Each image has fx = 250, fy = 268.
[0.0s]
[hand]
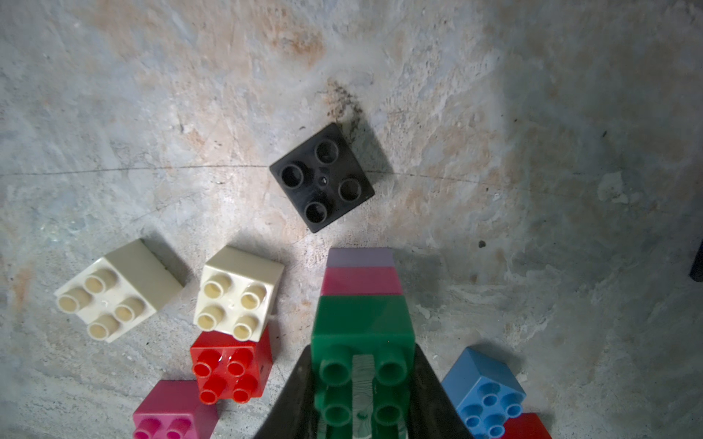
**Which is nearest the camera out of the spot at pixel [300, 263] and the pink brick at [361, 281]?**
pink brick at [361, 281]

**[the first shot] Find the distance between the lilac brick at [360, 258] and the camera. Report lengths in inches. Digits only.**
4.6

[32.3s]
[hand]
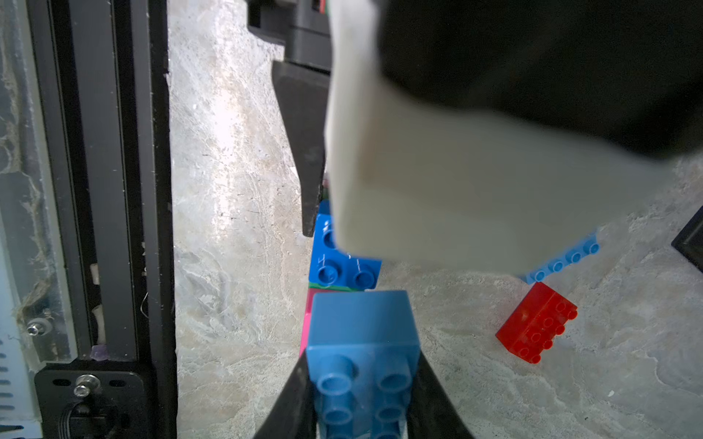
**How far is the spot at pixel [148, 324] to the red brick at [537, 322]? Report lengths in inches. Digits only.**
12.5

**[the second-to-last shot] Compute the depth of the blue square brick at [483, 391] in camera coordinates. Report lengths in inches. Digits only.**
5.1

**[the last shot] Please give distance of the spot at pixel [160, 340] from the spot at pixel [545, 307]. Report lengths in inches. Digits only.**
12.3

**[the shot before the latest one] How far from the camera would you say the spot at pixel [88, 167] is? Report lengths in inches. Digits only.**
4.4

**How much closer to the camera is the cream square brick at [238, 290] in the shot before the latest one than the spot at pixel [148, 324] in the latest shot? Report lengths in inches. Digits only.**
3.1

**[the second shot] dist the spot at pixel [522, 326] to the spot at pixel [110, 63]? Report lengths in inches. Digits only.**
13.5

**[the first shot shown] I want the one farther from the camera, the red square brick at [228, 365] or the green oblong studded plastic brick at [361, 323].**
red square brick

